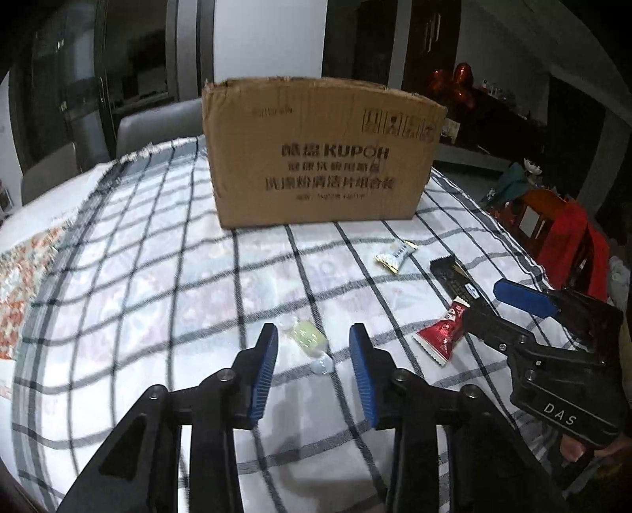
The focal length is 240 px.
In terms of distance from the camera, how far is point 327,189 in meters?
0.233

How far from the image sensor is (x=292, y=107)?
164 mm

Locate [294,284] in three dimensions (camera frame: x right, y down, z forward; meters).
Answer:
(-0.016, 0.013, 0.206)

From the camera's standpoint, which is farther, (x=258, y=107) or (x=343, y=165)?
(x=343, y=165)

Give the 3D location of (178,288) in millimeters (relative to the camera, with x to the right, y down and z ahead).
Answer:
(-121, 18, 194)

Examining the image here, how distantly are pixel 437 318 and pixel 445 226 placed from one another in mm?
154

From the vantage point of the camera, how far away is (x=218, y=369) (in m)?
0.150

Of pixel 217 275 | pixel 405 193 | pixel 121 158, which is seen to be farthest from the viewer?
pixel 121 158

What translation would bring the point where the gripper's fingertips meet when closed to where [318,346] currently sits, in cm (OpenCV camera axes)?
(0.4, 1.9, 3.2)

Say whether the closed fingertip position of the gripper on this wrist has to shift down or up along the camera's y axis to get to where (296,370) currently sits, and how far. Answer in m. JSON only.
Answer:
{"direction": "down", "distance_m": 0.035}

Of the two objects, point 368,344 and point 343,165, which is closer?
point 368,344

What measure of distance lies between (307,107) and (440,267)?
19.2 cm

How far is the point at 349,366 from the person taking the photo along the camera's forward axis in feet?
0.522

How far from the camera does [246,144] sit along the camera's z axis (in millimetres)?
181

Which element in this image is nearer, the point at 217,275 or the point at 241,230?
the point at 217,275

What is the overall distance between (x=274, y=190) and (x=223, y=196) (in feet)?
0.166

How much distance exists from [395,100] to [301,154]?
10.0cm

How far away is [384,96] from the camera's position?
16.3 cm

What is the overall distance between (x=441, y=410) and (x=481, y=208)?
0.391 meters

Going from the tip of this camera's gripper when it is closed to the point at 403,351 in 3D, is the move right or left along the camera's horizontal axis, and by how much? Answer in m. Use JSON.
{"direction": "right", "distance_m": 0.068}

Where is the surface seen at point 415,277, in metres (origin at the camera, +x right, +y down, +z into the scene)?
(0.099, 0.008, 0.221)

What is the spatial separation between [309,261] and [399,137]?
150 mm

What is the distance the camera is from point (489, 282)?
0.727ft

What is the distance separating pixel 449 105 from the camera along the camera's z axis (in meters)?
1.842

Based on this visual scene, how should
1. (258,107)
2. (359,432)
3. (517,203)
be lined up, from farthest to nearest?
(517,203), (258,107), (359,432)

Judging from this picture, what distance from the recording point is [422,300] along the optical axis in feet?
0.664

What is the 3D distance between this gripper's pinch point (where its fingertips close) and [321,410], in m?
0.057
